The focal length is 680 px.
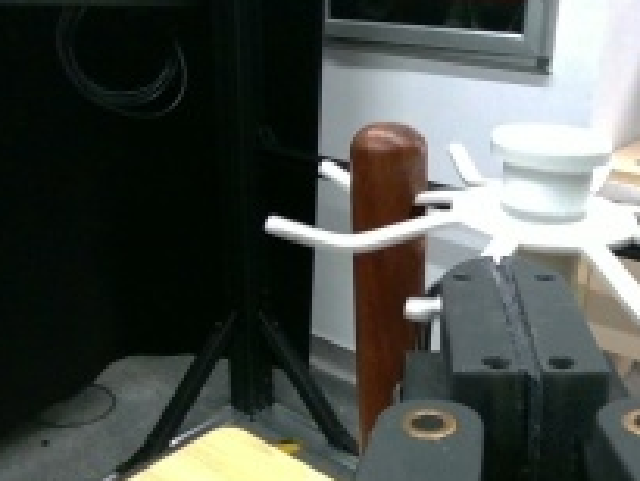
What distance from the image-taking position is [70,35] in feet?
4.648

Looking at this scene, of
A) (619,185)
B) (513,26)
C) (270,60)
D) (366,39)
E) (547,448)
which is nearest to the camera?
(547,448)

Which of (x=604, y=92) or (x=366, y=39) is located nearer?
(x=604, y=92)

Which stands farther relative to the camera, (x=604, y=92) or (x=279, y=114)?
(x=279, y=114)

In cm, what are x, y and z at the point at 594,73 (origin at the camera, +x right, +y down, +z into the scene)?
(53.8, -33.0, 127.6)

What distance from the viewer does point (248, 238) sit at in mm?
1608

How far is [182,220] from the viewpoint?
1.744 m

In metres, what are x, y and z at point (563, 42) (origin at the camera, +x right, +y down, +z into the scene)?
(0.483, -0.395, 1.303)

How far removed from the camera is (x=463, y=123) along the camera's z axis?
1504mm

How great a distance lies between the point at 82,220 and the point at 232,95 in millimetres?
423

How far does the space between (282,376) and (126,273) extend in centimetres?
48.1

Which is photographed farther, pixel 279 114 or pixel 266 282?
pixel 266 282

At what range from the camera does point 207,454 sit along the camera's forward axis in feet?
2.377

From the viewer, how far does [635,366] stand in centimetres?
191.3

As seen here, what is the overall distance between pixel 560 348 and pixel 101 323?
170.4cm

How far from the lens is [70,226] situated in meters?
1.556

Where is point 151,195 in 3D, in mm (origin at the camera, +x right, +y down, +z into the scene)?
(-378, -102, 1662)

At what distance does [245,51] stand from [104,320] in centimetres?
71.0

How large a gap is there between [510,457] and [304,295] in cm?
170.0

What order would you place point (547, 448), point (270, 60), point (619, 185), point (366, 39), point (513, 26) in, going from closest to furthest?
point (547, 448) → point (619, 185) → point (513, 26) → point (270, 60) → point (366, 39)

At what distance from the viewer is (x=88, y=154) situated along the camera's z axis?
5.026ft

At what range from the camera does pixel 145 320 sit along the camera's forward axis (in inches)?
69.92

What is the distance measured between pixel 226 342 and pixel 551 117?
0.920 metres
